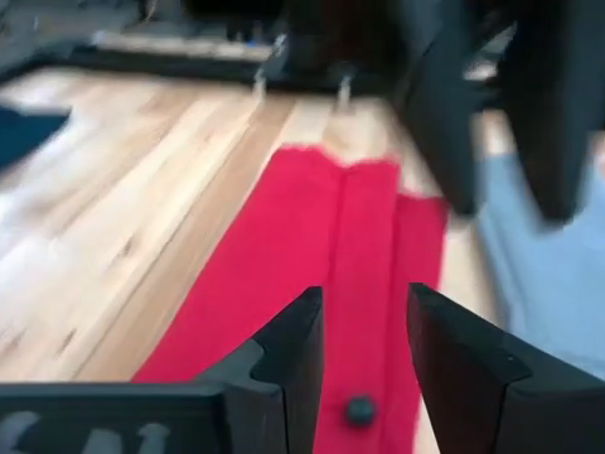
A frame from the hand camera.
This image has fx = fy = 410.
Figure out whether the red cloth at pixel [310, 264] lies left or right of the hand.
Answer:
left
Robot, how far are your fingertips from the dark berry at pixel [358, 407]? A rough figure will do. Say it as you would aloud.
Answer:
ten centimetres
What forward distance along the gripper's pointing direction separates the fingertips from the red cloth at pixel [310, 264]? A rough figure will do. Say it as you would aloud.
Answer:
fifteen centimetres
